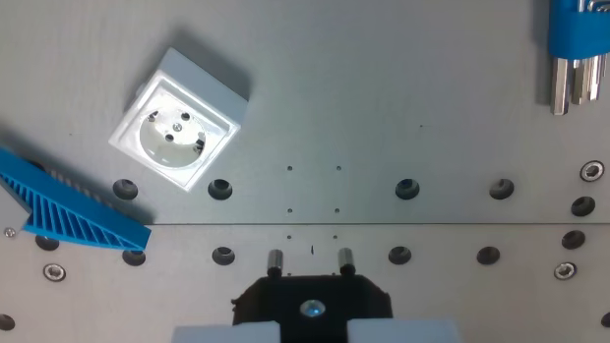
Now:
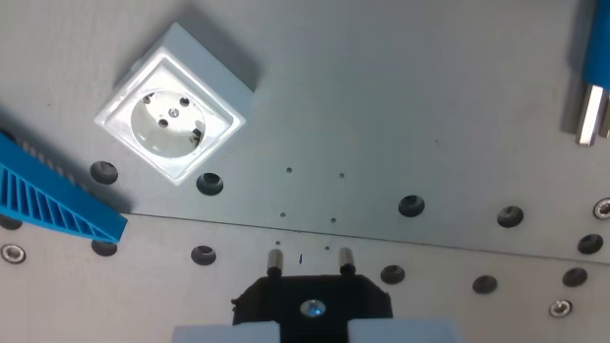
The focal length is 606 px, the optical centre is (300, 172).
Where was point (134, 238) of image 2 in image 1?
[159, 246]
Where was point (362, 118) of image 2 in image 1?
[350, 113]
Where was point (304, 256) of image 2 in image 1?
[315, 246]
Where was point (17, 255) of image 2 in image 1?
[58, 273]
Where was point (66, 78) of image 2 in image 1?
[82, 108]
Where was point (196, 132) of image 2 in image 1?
[199, 142]
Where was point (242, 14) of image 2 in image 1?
[229, 33]
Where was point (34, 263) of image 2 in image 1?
[74, 279]
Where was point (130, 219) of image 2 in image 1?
[153, 229]
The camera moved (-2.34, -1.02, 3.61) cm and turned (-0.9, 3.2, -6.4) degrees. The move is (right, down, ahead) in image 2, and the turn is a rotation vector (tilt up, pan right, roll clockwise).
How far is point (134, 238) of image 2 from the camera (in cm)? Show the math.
Same point in image 1: (159, 246)
Lens distortion: small
Corrected for the turn = (159, 246) rotated by (0.9, -3.2, 6.4) degrees = (116, 219)
Parallax in y = 219 - 238 = -19 px
Pixels from centre = 219 - 172 = 47 px
Depth = (focal length * move down - pixels from centre * move ahead) / parallax = (606 * (-1.02) - 47 * 3.61) / (-19) = (-618.12 - 169.67) / (-19) = -787.79 / (-19) = 41.5 cm
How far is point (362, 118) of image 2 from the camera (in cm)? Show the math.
Same point in image 1: (350, 113)
Lens distortion: small
Corrected for the turn = (350, 113) rotated by (0.9, -3.2, 6.4) degrees = (323, 108)
Parallax in x = 323 - 362 = -39 px
Pixels from centre = 323 - 300 = 23 px
Depth = (focal length * move right - pixels from centre * move ahead) / parallax = (606 * (-2.34) - 23 * 3.61) / (-39) = (-1418.04 - 83.03) / (-39) = -1501.07 / (-39) = 38.5 cm
